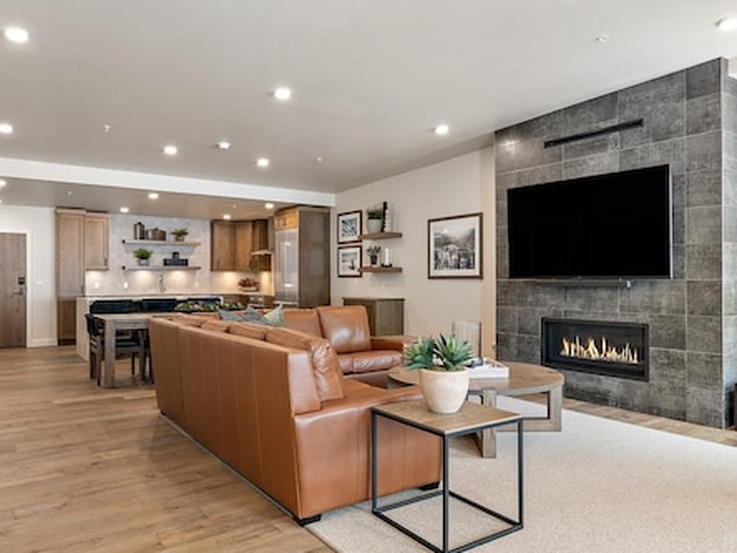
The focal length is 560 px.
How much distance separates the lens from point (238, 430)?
3.25m

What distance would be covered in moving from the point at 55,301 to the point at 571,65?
9450 mm

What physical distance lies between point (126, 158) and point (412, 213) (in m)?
3.81

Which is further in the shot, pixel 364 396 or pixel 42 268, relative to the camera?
pixel 42 268

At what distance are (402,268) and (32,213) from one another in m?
6.78

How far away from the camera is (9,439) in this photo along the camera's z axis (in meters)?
4.22

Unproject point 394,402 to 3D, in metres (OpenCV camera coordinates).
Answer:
(0.13, 0.65, 2.92)

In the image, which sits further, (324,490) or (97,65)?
(97,65)

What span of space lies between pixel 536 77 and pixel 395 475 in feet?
10.8

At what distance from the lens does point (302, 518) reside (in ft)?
8.70

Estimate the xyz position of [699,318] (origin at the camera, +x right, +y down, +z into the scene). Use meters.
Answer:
(2.58, 0.32, 4.32)

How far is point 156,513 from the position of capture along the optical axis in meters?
2.84

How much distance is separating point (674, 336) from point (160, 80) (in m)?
4.60

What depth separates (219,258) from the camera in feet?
38.9

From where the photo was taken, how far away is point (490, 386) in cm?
365

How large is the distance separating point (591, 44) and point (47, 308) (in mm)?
9910

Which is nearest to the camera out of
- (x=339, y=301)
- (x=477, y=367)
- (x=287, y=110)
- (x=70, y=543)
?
(x=70, y=543)

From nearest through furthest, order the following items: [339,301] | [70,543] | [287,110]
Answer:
[70,543] → [287,110] → [339,301]

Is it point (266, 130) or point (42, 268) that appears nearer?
point (266, 130)

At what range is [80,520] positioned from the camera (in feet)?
9.13

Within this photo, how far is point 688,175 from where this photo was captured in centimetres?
436

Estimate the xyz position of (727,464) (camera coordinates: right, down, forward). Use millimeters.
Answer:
(2223, 1160, 3434)

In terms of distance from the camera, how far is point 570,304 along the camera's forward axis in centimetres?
527
